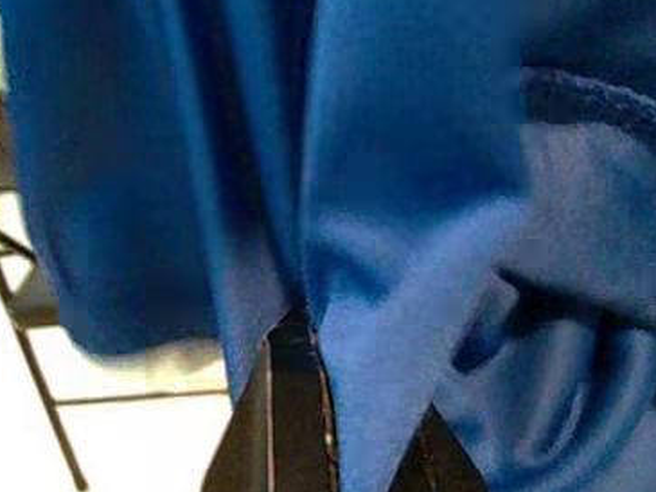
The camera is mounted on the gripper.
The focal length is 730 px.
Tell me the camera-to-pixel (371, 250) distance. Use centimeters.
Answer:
8.5 cm
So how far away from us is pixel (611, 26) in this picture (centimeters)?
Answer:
10.2 cm
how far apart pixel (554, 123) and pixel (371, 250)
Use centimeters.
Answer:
4.5 cm
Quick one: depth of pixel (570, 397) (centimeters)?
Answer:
12.4 cm
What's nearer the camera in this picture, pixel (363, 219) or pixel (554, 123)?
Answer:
Pixel (363, 219)
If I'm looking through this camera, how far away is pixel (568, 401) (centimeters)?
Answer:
12.3 cm
